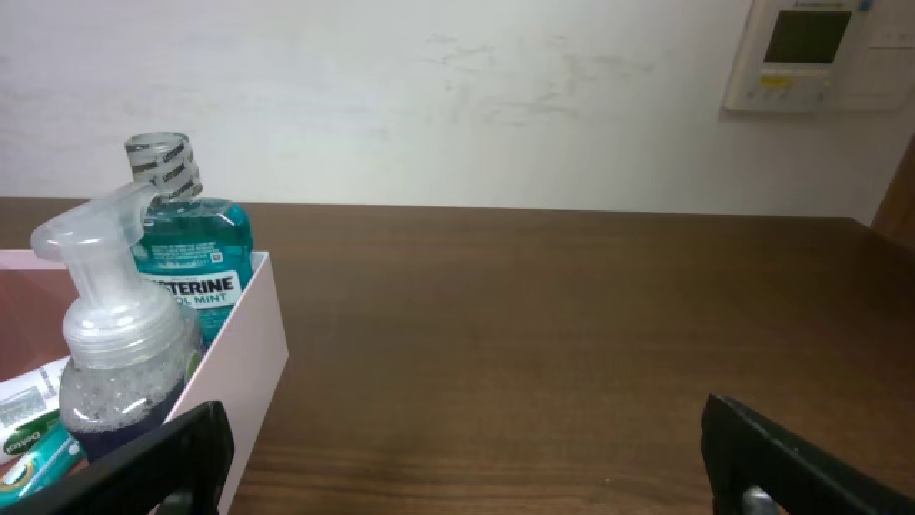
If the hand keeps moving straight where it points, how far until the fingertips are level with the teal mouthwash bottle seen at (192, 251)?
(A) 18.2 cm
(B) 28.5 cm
(A) 18.2 cm
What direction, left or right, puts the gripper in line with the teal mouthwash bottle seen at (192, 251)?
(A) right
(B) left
(B) left
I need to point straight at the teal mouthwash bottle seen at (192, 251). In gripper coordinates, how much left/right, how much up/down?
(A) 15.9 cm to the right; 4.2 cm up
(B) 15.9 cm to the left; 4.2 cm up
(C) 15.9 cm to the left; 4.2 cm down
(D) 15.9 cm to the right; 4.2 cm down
(C) 15.9 cm to the left; 4.2 cm down
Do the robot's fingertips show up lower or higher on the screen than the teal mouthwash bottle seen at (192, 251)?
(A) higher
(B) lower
(B) lower
